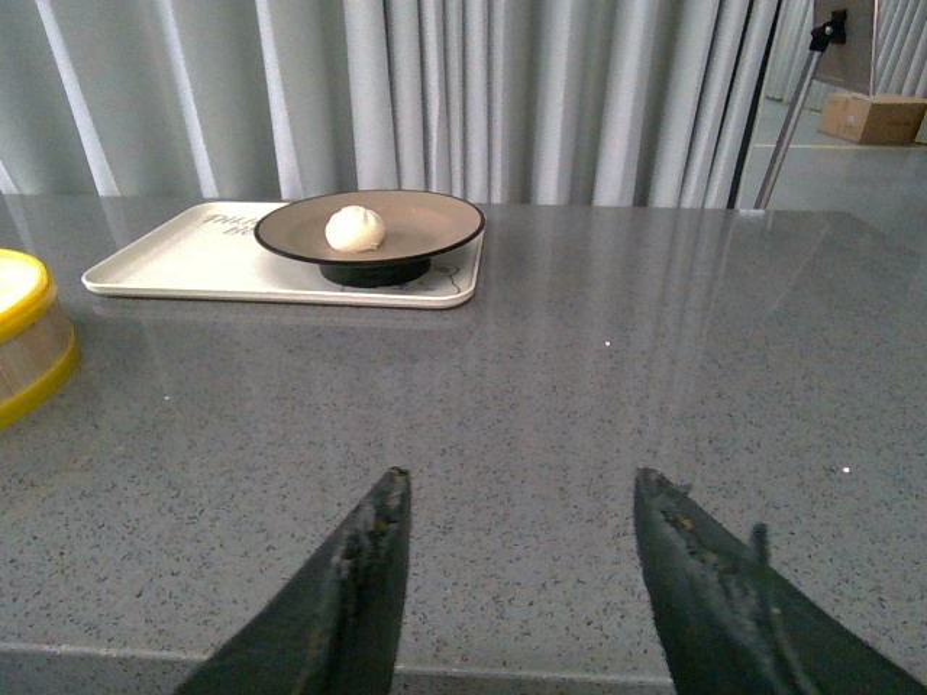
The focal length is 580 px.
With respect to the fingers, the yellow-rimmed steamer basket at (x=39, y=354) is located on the left.
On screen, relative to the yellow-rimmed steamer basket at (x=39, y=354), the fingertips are lower.
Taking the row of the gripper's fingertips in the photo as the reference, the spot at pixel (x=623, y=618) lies below it.
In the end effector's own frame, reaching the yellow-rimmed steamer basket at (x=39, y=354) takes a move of 299 mm to the left, 126 mm down and 261 mm forward.
